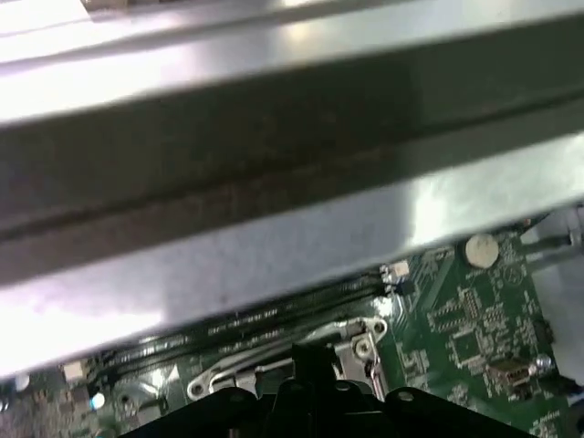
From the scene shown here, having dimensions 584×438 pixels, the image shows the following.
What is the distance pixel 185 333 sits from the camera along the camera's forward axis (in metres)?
0.17

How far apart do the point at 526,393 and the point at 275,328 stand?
0.477 ft

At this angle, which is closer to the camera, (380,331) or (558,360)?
(380,331)

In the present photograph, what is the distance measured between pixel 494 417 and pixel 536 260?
9.8 centimetres

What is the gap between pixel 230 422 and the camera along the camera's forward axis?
0.10 m

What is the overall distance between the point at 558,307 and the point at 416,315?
105 mm

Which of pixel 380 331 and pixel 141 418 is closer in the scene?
pixel 141 418

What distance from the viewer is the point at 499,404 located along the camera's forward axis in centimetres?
19.8

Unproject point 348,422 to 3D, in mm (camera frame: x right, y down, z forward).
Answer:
(15, 50, 90)

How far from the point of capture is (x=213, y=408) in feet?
0.31

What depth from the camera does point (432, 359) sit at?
0.633 feet

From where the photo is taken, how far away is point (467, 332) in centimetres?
19.7

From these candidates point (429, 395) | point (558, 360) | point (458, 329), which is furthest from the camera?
point (558, 360)

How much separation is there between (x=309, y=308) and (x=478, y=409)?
11.1cm

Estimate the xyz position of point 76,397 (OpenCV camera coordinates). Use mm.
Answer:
(-89, 72, 148)

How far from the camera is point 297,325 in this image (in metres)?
0.18

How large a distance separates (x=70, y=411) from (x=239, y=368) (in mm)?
78

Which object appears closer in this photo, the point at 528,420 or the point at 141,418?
the point at 141,418

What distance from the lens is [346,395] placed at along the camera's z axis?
106 mm

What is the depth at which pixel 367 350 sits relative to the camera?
0.597 feet

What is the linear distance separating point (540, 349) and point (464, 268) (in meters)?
0.07

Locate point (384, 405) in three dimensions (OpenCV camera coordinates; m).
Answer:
(0.028, 0.054, 0.107)

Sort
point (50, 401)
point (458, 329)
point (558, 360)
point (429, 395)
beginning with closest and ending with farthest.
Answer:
1. point (429, 395)
2. point (50, 401)
3. point (458, 329)
4. point (558, 360)
